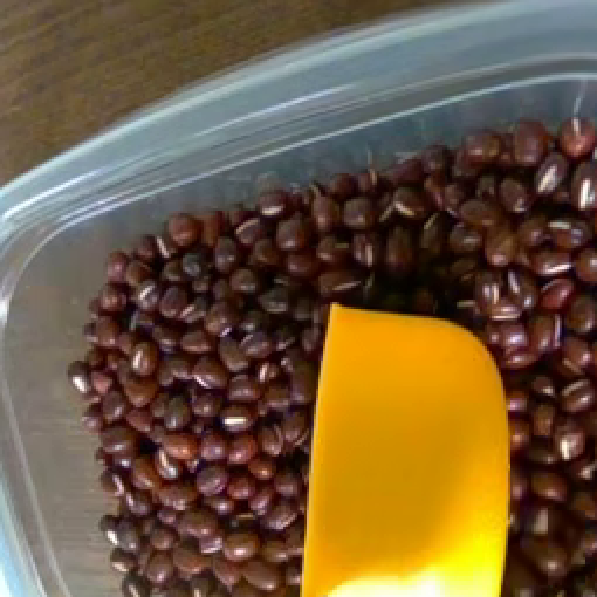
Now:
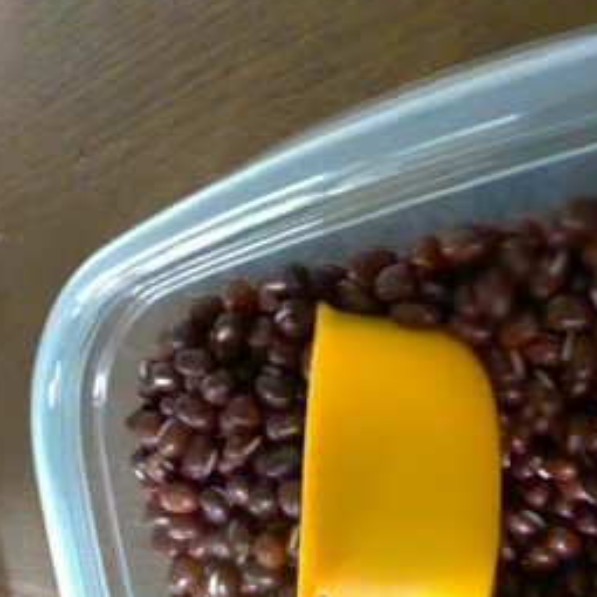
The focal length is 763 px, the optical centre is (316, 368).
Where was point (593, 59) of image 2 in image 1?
[465, 25]
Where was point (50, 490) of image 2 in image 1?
out of view
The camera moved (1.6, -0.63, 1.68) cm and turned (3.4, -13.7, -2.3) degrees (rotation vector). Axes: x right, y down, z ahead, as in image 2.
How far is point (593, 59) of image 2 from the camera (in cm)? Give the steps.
Same point in image 1: (465, 25)
Lens distortion: small
With the camera's turn undone = (465, 25) rotated by (-3.4, 13.7, 2.3) degrees = (675, 63)
Shift in x = 675 − 593 = 82 px
Pixels from centre = 675 − 316 = 359 px
Depth = (focal length × move right − pixels from centre × move ahead) ÷ shift = (763 × 1.6 − 359 × 1.68) ÷ 82 = (1220.8 − 603.12) ÷ 82 = 617.68 ÷ 82 = 7.5 cm
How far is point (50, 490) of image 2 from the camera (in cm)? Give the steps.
Same point in image 1: out of view, so can't triangulate
Depth ≈ 14.6 cm
